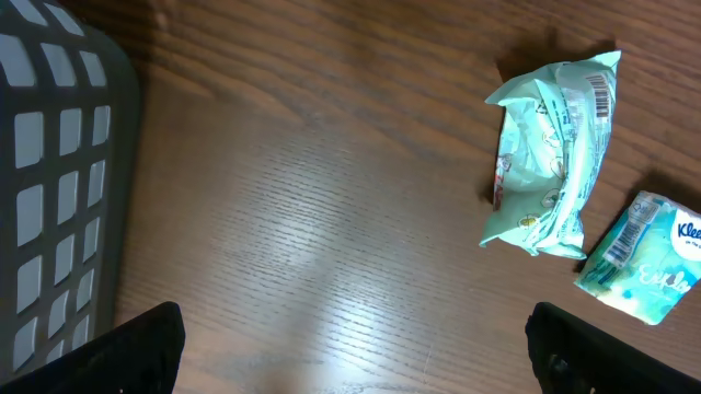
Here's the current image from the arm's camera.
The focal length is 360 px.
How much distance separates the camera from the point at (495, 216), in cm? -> 22.4 cm
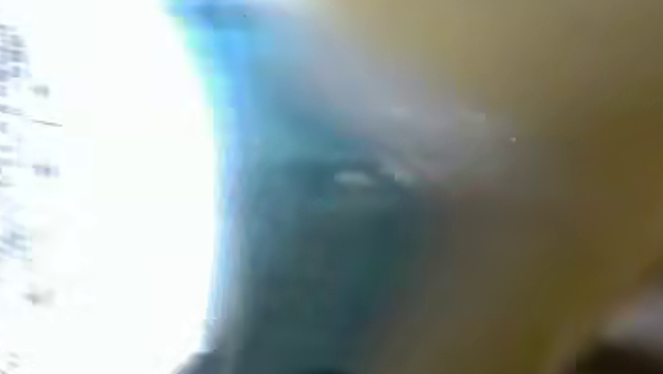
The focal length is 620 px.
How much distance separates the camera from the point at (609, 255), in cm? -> 8.3 cm
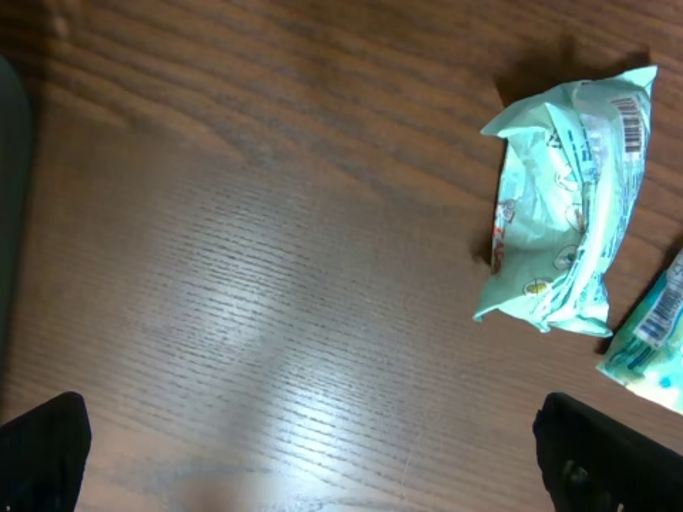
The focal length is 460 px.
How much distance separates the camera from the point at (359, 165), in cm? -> 23.2 cm
